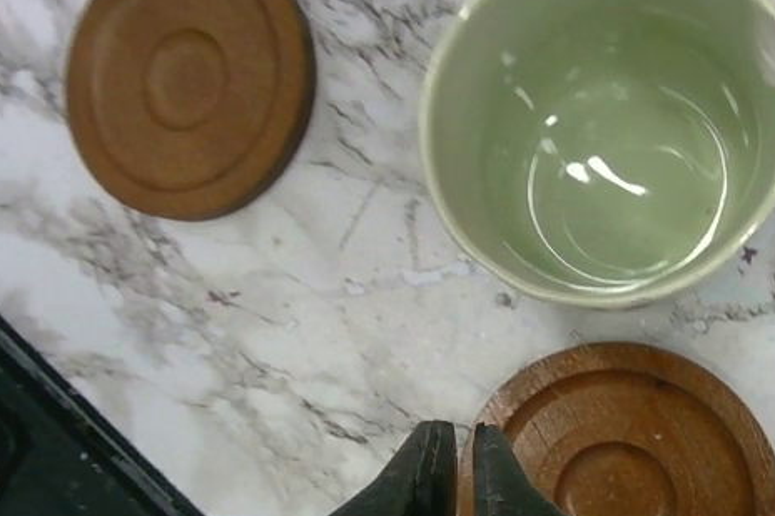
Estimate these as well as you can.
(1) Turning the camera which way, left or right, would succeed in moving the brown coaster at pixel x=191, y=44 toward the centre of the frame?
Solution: left
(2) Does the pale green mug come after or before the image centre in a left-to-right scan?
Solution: after
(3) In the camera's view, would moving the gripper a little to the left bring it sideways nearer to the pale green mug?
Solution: no
